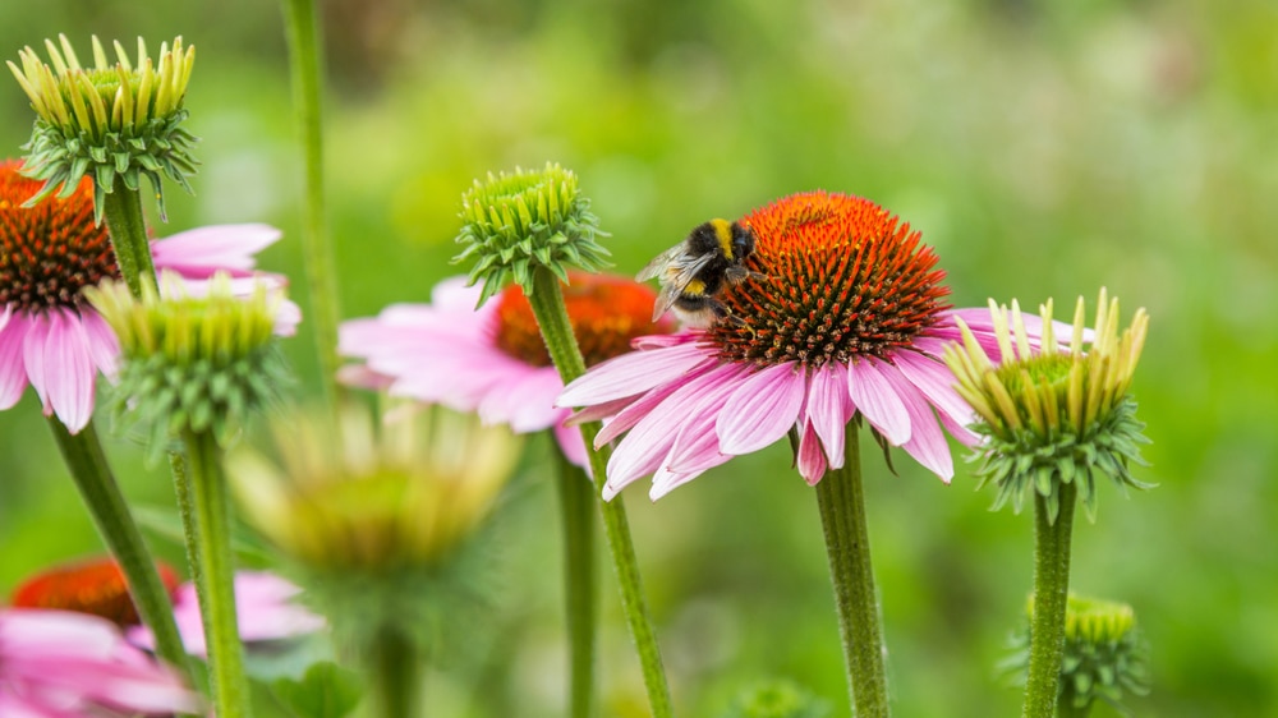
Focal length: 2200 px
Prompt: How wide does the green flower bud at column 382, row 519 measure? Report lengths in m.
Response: 0.035 m.

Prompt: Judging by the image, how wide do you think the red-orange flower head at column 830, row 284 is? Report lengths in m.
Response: 0.039 m.

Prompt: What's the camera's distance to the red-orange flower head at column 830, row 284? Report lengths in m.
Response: 0.359 m.

